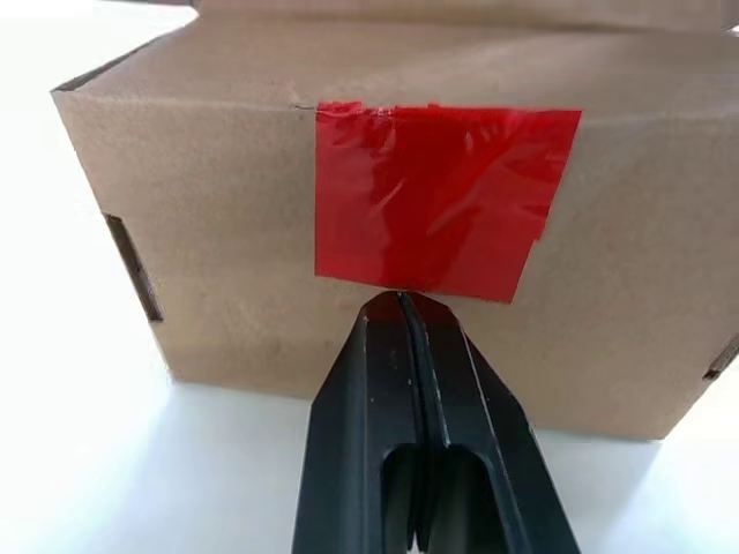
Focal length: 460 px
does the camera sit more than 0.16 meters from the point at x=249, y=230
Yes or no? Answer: no
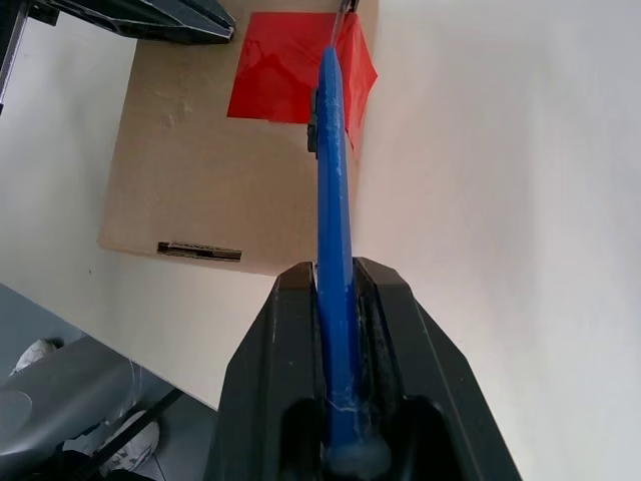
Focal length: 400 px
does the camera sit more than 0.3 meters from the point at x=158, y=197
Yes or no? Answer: no
